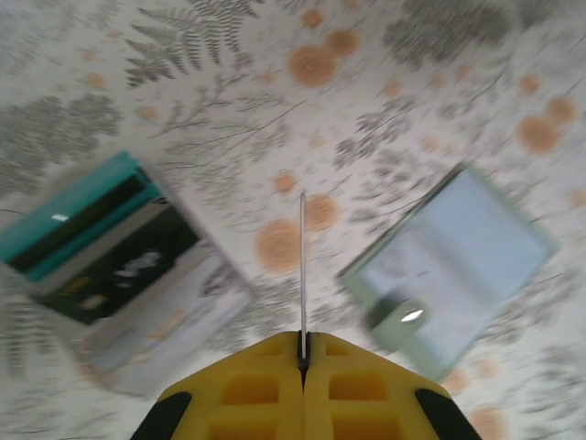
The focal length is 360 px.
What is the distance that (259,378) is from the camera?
0.070m

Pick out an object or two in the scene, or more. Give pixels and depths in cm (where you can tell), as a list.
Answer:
- holder (462, 261): 28.1 cm
- clear tray (102, 238)

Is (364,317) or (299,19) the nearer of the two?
(364,317)

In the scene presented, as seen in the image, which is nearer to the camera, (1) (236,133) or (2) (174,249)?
(2) (174,249)

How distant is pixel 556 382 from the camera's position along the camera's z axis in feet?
0.877

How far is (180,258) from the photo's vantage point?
224mm

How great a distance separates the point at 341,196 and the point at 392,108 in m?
0.101

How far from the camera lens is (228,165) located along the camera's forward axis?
11.70 inches

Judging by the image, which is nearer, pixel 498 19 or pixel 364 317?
pixel 364 317

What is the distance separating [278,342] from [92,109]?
0.303m

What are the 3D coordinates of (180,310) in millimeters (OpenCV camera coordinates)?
(-73, 57, 226)

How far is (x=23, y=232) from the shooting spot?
197 millimetres

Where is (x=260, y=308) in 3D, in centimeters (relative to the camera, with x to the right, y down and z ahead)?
(-2.7, 6.6, 26.7)

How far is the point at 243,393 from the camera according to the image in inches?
2.84

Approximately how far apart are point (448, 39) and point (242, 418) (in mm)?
398

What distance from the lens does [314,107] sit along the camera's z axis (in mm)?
319

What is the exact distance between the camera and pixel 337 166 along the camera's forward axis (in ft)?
0.999

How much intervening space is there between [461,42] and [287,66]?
179mm
